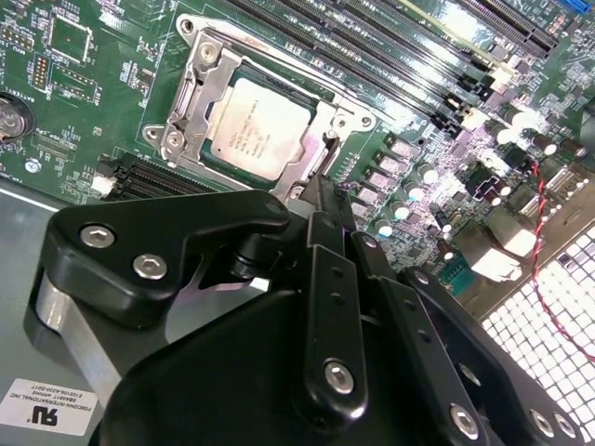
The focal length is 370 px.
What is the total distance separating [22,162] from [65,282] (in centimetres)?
17.0

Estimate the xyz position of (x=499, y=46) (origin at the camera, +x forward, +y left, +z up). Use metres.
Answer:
(0.166, -0.093, 0.080)

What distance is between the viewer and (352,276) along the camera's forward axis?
0.308 feet

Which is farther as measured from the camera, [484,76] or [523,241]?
[523,241]

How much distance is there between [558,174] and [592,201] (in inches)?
0.81

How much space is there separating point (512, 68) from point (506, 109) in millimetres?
20

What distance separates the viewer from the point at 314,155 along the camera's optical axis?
0.189 meters

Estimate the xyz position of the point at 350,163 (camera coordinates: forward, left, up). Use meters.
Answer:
(0.199, -0.029, 0.031)

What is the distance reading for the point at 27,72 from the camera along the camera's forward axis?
0.171 metres

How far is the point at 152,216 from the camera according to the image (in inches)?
3.28

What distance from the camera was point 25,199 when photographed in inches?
7.88

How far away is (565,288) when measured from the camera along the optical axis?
181mm

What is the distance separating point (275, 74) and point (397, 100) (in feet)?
0.199

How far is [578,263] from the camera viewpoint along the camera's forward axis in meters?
0.179

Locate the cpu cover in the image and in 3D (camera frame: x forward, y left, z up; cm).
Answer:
(209,78), at (16.7, 3.9, 6.5)

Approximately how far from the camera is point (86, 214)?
7.5 cm

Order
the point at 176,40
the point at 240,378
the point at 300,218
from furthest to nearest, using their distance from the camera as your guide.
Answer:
1. the point at 176,40
2. the point at 300,218
3. the point at 240,378

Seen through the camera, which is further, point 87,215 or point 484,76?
point 484,76
